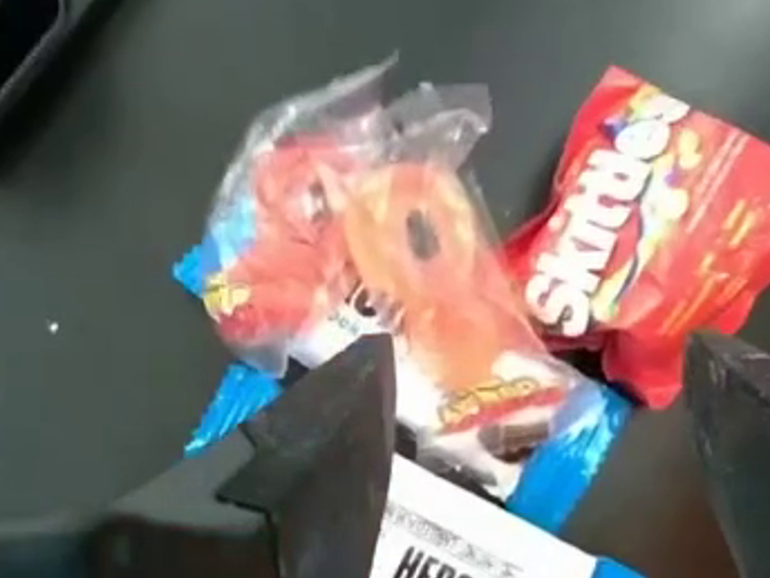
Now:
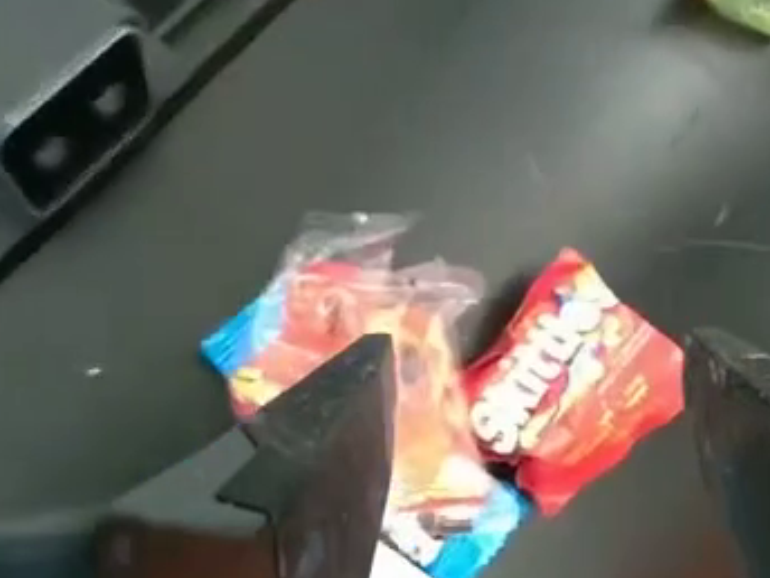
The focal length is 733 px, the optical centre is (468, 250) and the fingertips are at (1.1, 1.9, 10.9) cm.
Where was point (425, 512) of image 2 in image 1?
[485, 426]
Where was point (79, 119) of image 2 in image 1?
out of view
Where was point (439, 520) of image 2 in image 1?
[506, 433]
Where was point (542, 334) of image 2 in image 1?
[597, 176]
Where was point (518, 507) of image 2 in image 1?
[613, 406]
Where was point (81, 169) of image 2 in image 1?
out of view
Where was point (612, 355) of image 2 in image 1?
[695, 179]
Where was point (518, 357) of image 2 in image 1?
[571, 210]
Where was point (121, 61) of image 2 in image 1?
out of view
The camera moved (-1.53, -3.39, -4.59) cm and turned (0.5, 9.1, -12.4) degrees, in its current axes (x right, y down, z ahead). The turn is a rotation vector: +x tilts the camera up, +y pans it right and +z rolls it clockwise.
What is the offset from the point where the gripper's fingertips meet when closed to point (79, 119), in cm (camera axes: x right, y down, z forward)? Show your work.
Same point in image 1: out of view, so can't triangulate
Depth ≈ 15.3 cm
Right of the camera = (x − centre x) × depth / focal length = (79 − 468) × 15.3 / 733 = -8.1 cm
Down from the camera = (y − centre y) × depth / focal length = (119 − 250) × 15.3 / 733 = -2.7 cm
Offset = (right, down, depth) − fingertips = (-8.1, -2.7, 15.3) − (1.1, 1.9, 10.9) = (-9.2, -4.6, 4.4) cm
Would closing now pinch that exact spot? no
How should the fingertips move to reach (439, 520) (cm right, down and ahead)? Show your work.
Same point in image 1: (506, 433)
Lens distortion: small
With the camera's turn undone = (506, 433) rotated by (-0.5, -9.1, 12.4) degrees = (349, 433)
Parallax in x = 349 − 439 = -90 px
Pixels from centre = 349 − 468 = -119 px
Depth = (focal length × move right − pixels from centre × move ahead) / parallax = (733 × (-1.53) − (-119) × (-4.59)) / (-90) = (-1121.49 − 546.21) / (-90) = -1667.7 / (-90) = 18.5 cm
Right of the camera = (x − centre x) × depth / focal length = (439 − 468) × 18.5 / 733 = -0.7 cm
Down from the camera = (y − centre y) × depth / focal length = (520 − 250) × 18.5 / 733 = 6.8 cm
Offset = (right, down, depth) − fingertips = (-0.7, 6.8, 18.5) − (1.1, 1.9, 10.9) = (-1.8, 4.9, 7.6) cm
Would closing now pinch that exact spot? no
